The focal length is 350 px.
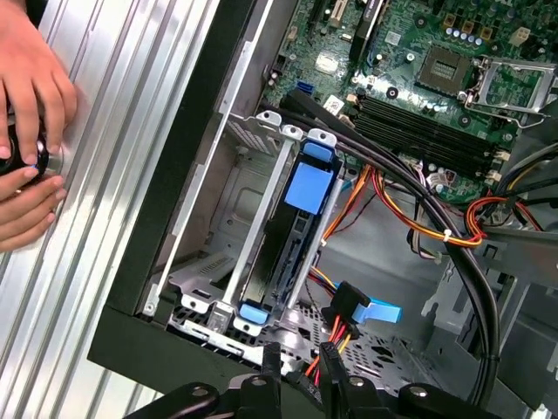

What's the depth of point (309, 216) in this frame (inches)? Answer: 8.3
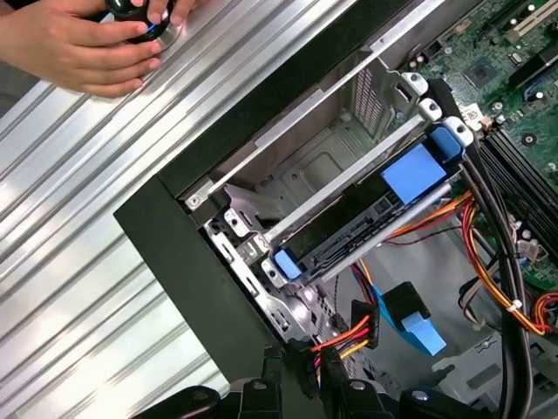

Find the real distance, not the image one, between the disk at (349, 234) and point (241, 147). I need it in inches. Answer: 2.9
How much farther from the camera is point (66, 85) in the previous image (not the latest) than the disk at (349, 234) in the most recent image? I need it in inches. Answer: 6.6
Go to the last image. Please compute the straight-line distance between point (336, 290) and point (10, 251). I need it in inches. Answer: 15.0
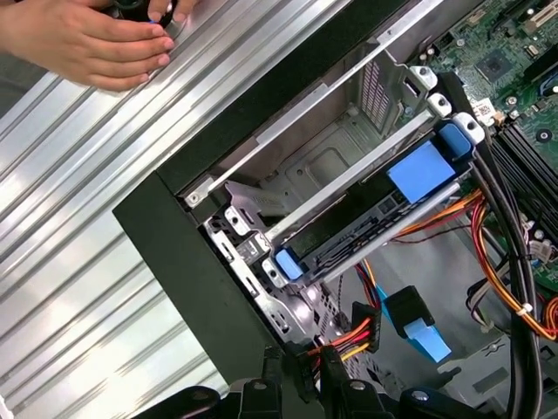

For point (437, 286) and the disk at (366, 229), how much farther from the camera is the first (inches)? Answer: 5.3
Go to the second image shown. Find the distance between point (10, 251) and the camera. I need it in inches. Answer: 15.9
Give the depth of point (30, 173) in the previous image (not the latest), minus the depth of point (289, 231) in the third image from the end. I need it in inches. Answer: 7.5
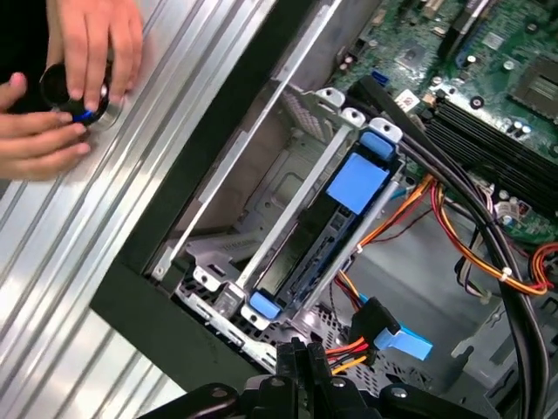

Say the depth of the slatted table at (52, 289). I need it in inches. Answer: 16.0
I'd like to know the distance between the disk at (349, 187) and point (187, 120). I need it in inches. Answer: 9.8
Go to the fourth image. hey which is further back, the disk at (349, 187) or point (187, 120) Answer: point (187, 120)
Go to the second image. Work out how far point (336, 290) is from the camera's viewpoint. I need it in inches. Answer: 13.4
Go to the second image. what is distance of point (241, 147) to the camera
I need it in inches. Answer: 7.2
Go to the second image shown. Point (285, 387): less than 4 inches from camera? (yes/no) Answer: No.
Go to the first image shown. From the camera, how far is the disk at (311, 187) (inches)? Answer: 8.1
